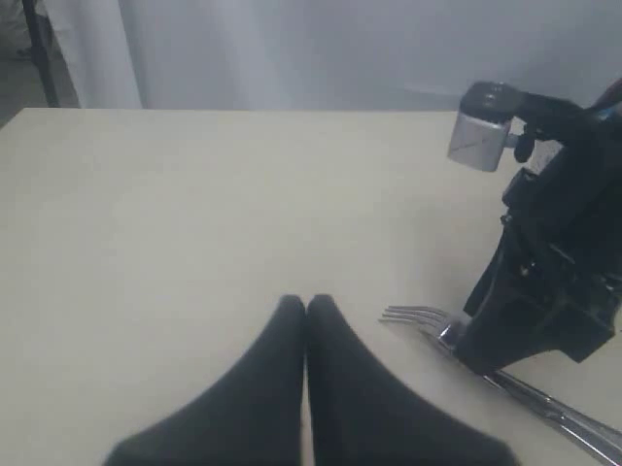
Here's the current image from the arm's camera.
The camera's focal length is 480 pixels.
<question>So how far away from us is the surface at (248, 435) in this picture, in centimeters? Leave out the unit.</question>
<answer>5.8</answer>
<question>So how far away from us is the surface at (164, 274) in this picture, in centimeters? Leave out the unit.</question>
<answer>40.7</answer>
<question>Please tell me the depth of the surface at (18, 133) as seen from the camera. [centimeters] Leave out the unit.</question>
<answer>62.9</answer>
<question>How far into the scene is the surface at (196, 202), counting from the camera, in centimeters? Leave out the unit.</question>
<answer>50.0</answer>
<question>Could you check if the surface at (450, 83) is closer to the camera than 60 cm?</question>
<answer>No</answer>
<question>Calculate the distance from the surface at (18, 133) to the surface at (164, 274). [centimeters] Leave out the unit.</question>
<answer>37.2</answer>
